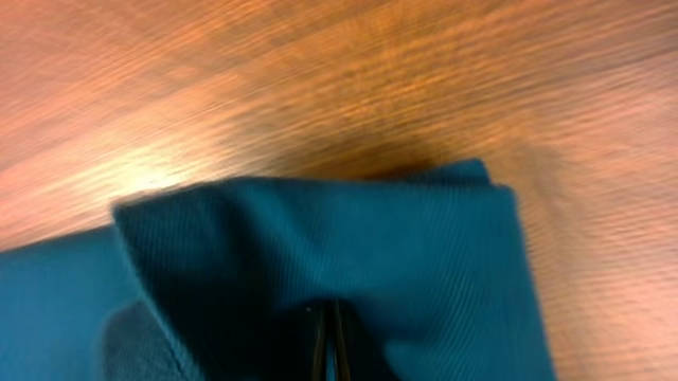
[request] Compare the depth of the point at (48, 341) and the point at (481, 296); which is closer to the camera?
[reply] the point at (481, 296)
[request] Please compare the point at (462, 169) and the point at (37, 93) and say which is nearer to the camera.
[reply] the point at (462, 169)
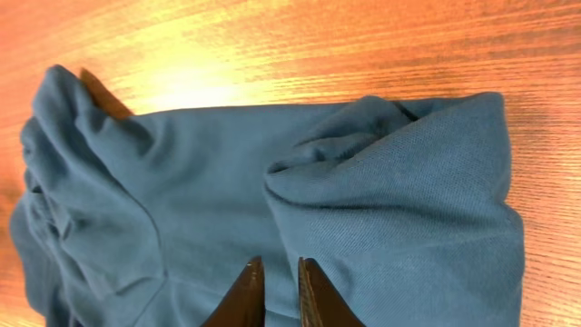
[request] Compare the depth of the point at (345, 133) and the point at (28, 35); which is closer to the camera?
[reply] the point at (345, 133)
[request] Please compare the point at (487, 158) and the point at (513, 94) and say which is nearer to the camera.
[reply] the point at (487, 158)
